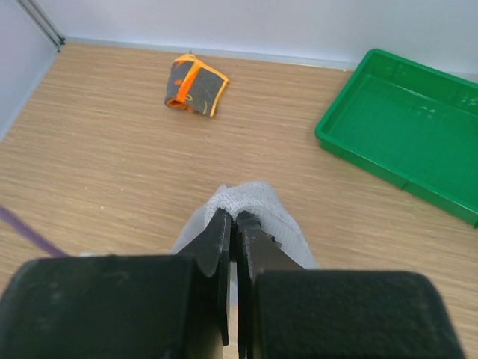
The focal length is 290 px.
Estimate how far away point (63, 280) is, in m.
0.033
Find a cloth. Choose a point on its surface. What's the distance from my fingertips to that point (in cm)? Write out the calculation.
Where the fingertips would meet: pixel (234, 214), depth: about 14.9 cm
Cloth: pixel (195, 87), depth: about 62.9 cm
Forward = object depth - fingertip depth = 62.9 - 14.9 = 48.0 cm
Right of the fingertips: about -9.4 cm
Down from the fingertips: about -21.4 cm
Distance = sqrt(forward^2 + right^2 + down^2) = sqrt(48.0^2 + (-9.4)^2 + (-21.4)^2) = 53.4 cm
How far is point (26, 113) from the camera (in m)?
0.729
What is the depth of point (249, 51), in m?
0.715
